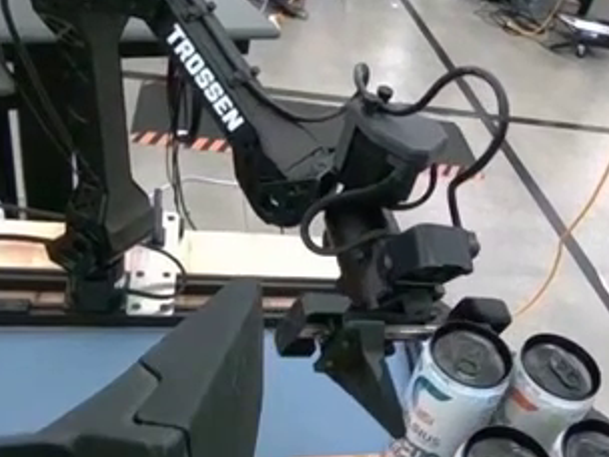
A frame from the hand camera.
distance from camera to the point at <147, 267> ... 32.5 in.
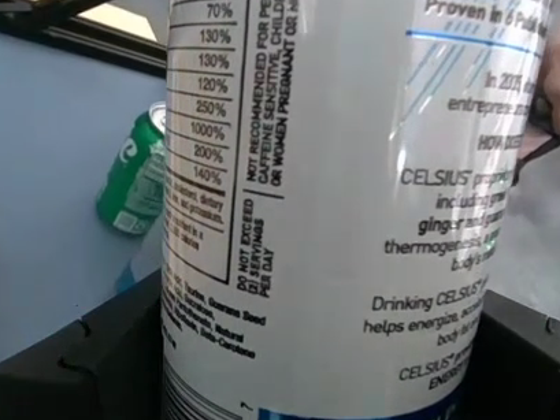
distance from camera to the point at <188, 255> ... 2.6 in.
